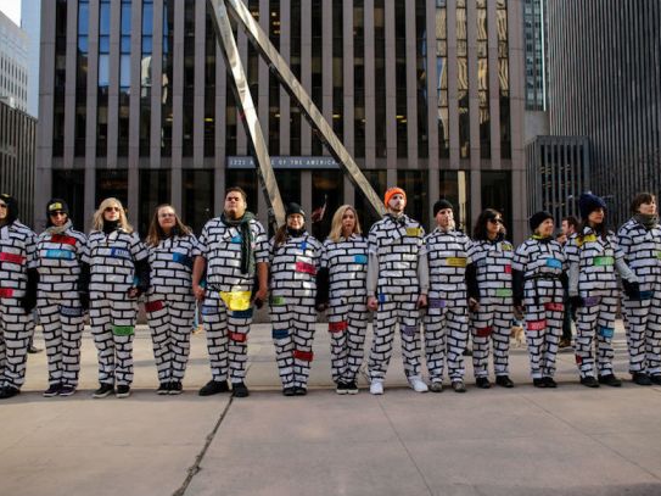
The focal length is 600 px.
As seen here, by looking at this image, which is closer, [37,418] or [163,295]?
[37,418]

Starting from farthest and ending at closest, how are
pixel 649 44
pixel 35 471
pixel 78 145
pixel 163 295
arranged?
pixel 649 44, pixel 78 145, pixel 163 295, pixel 35 471

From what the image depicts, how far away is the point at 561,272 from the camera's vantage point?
22.5 ft

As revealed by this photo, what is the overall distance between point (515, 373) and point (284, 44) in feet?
118

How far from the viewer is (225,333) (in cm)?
644

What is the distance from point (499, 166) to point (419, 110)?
257 inches

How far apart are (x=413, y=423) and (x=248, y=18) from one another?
9.84 m

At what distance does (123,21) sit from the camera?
39474mm

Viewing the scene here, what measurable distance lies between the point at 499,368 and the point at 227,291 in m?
3.24

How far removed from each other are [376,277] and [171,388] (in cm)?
253

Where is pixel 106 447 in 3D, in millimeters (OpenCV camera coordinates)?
(-1660, 1480, 4402)

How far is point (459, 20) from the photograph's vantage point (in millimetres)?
40319

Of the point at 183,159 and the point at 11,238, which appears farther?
the point at 183,159

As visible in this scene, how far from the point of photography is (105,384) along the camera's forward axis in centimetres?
639

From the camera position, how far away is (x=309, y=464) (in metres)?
3.97

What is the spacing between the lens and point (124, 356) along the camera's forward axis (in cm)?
628

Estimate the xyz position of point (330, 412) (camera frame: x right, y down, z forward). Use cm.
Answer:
(0, 153, 555)

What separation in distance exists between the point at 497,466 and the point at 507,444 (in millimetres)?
542

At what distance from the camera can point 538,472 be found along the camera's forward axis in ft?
12.5

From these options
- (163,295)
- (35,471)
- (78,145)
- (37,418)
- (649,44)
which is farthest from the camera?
(649,44)

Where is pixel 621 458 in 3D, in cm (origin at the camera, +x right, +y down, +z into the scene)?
(197, 143, 405)

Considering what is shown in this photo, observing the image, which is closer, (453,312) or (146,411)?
(146,411)

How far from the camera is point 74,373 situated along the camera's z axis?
6.44 meters
